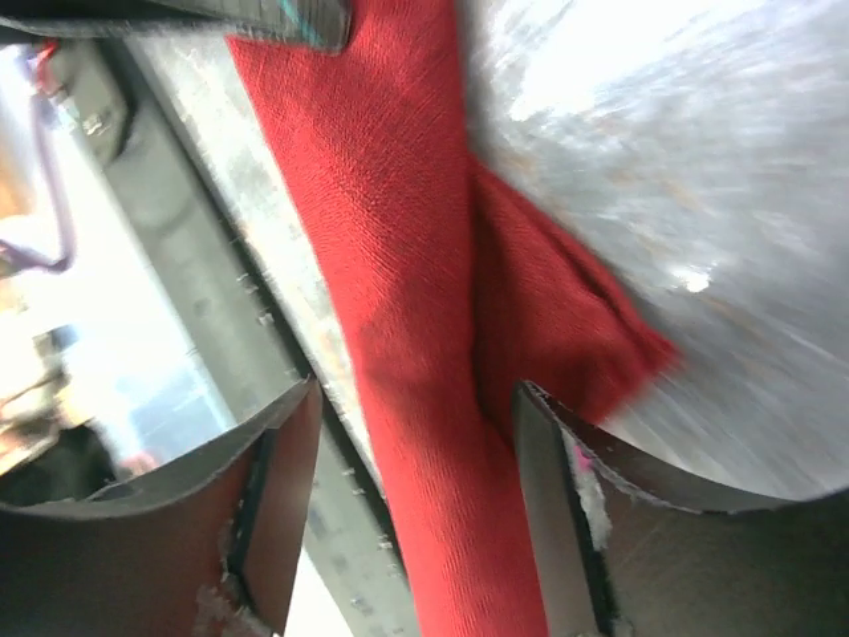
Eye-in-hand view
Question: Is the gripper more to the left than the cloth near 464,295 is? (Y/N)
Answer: Y

